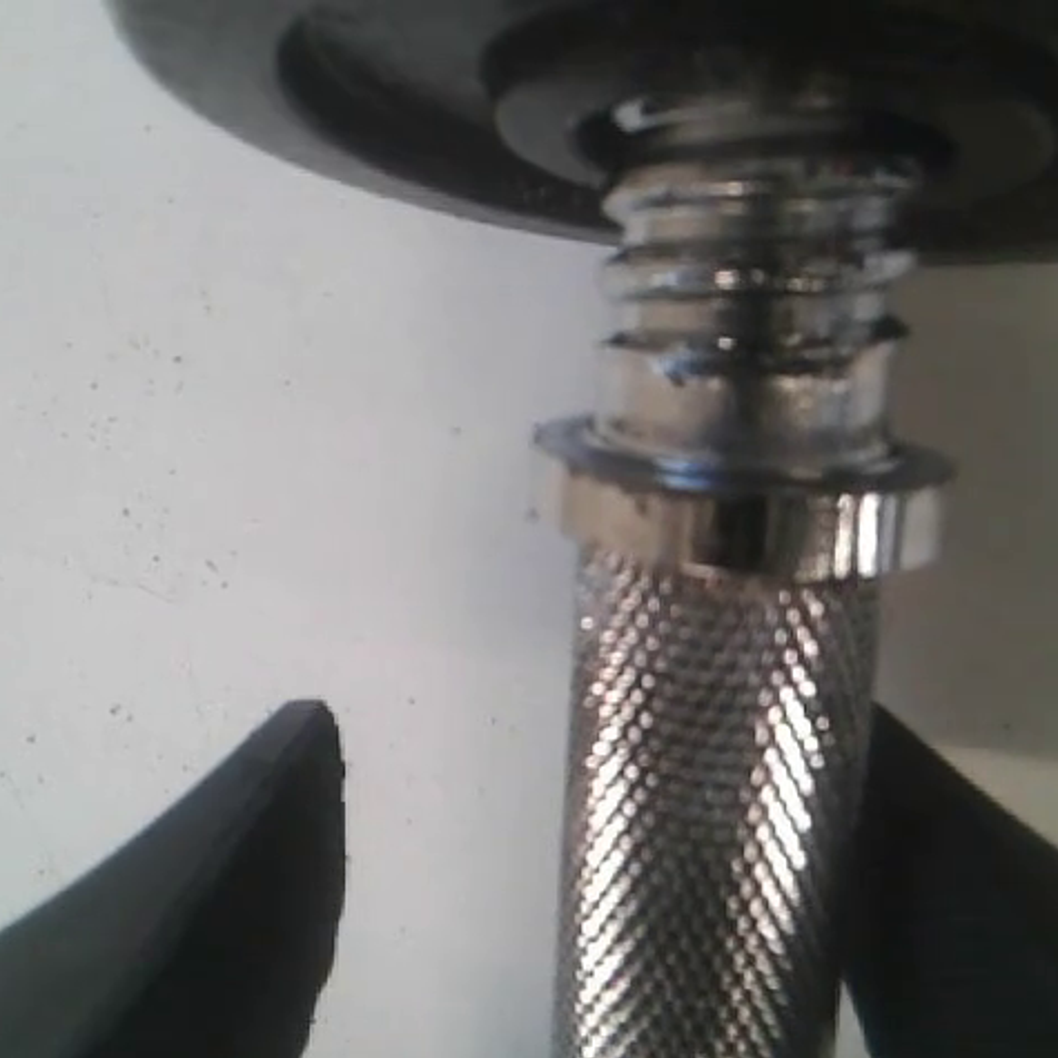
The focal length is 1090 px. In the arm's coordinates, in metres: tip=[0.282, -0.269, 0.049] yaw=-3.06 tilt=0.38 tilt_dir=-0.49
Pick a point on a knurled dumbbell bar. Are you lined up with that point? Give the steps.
Knurled dumbbell bar: at (720, 827)
Spot straight below the gripper: (649, 680)
Gap right in the image ≈ 0.021 m
Gap up in the image ≈ 0.010 m (measured parallel to the ground, though from here the point appears below the landing spot)
Image right, in the arm's axes = (cos(yaw), sin(yaw)) = (cos(-3.06), sin(-3.06)) = (-0.997, -0.082)
Image up, in the arm's axes = (-sin(yaw), cos(yaw)) = (0.082, -0.997)
Move = gap right * image right + gap up * image up = 0.021 * (-0.997, -0.082) + 0.010 * (0.082, -0.997) = (-0.020, -0.012) m
Goal = tip + move = (0.282, -0.269) + (-0.020, -0.012) = (0.262, -0.281) m
Length of the move = sqrt((-0.020)^2 + (-0.012)^2) = 0.023 m
Lined up (within 0.02 m)? 0.023 >= 0.02, so no
